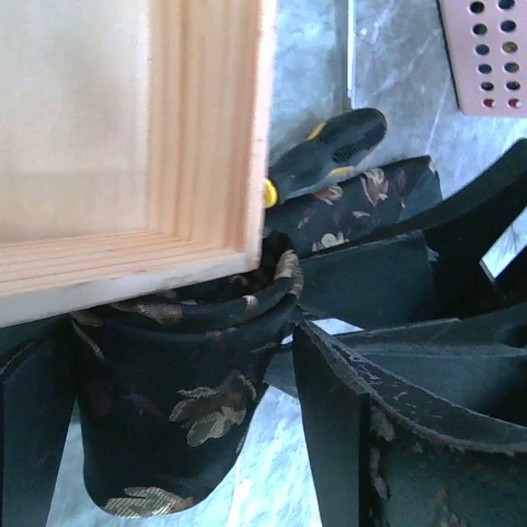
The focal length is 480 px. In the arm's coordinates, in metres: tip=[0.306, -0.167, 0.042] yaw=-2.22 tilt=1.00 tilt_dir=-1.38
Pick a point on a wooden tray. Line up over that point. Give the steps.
Wooden tray: pixel (1, 150)
Spot straight below the gripper: (186, 326)
Error right in the picture ~ -0.042 m
Error up in the picture ~ 0.052 m
Picture right, in the arm's axes = (cos(yaw), sin(yaw)) = (cos(-2.22), sin(-2.22)) = (-0.605, -0.797)
Picture up, in the arm's axes = (-sin(yaw), cos(yaw)) = (0.797, -0.605)
Move = error right * picture right + error up * picture up = -0.042 * (-0.605, -0.797) + 0.052 * (0.797, -0.605) = (0.067, 0.002) m
Goal = tip + move = (0.306, -0.167) + (0.067, 0.002) = (0.373, -0.165) m
Distance to move = sqrt(0.067**2 + 0.002**2) = 0.067 m
Lined up before the move (within 0.02 m)? 0.067 >= 0.02, so no
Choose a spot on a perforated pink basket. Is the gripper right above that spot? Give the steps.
Perforated pink basket: pixel (524, 44)
Spot straight below the gripper: (186, 326)
Error right in the picture ~ 0.256 m
Error up in the picture ~ 0.123 m
Picture right, in the arm's axes = (cos(yaw), sin(yaw)) = (cos(-2.22), sin(-2.22)) = (-0.605, -0.797)
Picture up, in the arm's axes = (-sin(yaw), cos(yaw)) = (0.797, -0.605)
Move = error right * picture right + error up * picture up = 0.256 * (-0.605, -0.797) + 0.123 * (0.797, -0.605) = (-0.057, -0.278) m
Goal = tip + move = (0.306, -0.167) + (-0.057, -0.278) = (0.249, -0.445) m
Distance to move = sqrt((-0.057)**2 + (-0.278)**2) = 0.284 m
Lined up (within 0.02 m)? 0.284 >= 0.02, so no
